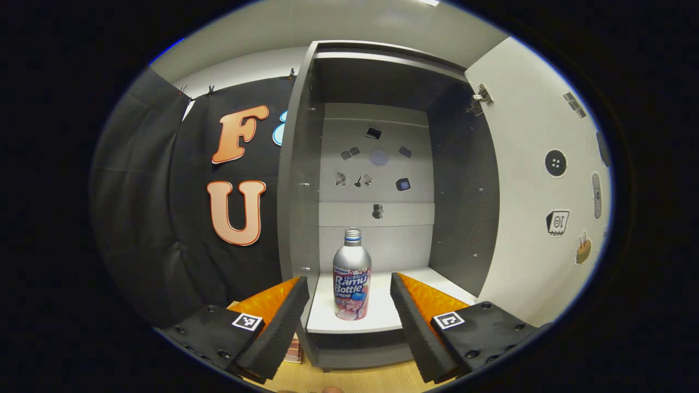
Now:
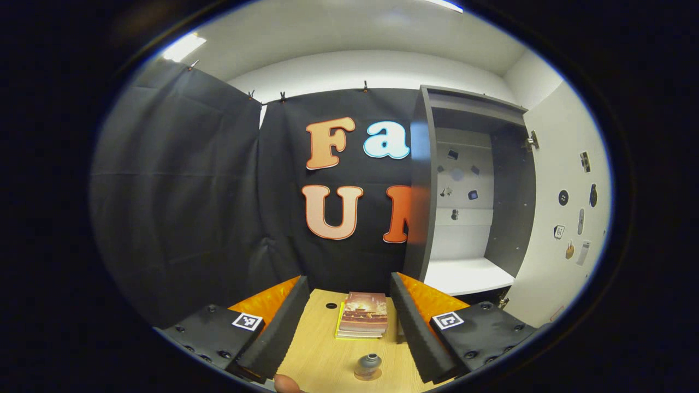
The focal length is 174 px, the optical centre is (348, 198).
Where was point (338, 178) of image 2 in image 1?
[242, 172]
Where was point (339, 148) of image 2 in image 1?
[247, 138]
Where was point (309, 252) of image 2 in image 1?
[221, 260]
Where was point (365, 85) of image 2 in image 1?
[291, 72]
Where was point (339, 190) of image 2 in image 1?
[241, 185]
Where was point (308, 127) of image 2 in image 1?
[222, 119]
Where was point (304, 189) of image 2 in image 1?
[209, 186]
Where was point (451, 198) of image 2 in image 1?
[371, 189]
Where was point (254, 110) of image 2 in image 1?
[181, 105]
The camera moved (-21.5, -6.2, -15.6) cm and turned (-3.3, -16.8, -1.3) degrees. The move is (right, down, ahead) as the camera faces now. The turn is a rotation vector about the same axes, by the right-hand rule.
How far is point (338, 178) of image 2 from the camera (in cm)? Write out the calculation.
Match in image 1: (242, 172)
Lens distortion: too large to triangulate
Estimated depth ≈ 94.3 cm
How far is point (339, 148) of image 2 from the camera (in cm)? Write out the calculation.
Match in image 1: (247, 138)
Lens distortion: too large to triangulate
Estimated depth ≈ 94.4 cm
